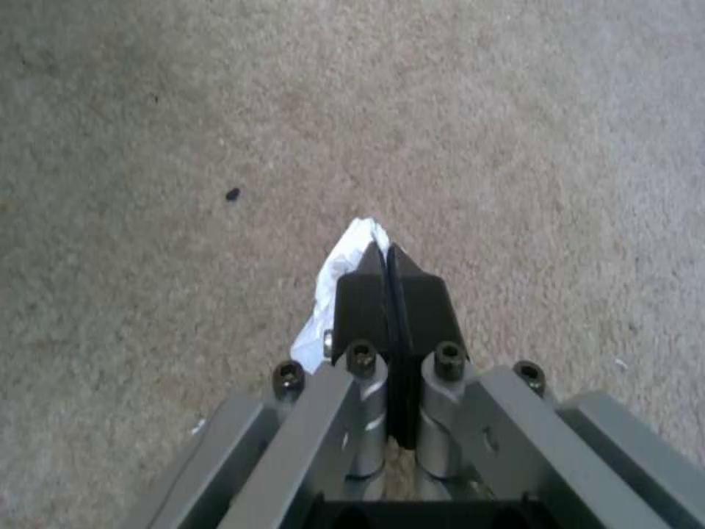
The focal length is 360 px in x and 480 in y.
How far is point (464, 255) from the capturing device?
15.5 cm

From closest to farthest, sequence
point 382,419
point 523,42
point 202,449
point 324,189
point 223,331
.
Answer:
point 202,449
point 382,419
point 223,331
point 324,189
point 523,42

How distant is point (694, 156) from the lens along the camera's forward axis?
231 millimetres

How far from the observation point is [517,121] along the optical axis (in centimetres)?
20.0

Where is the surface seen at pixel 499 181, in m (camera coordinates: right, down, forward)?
(0.075, -0.031, 0.177)

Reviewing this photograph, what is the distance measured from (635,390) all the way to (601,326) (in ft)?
0.08

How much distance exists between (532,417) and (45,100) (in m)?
0.18

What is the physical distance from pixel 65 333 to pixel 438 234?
0.449ft

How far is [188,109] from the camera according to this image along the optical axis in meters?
0.15

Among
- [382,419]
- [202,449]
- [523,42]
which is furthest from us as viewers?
[523,42]

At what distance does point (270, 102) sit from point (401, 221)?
2.84 inches

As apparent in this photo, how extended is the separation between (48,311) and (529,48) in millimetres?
275

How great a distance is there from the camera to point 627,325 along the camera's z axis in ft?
0.53

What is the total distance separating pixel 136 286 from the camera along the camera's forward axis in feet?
0.39

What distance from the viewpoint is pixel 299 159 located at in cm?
15.4

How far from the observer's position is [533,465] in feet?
0.21

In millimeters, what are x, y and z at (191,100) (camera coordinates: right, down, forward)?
(-68, -53, 151)

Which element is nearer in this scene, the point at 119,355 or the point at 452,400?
the point at 452,400

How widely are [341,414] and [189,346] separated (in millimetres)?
64

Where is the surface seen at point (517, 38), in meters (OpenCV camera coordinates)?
(0.113, -0.115, 0.236)

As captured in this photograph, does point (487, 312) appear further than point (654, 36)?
No

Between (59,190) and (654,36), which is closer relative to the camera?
(59,190)

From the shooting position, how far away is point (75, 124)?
135 millimetres
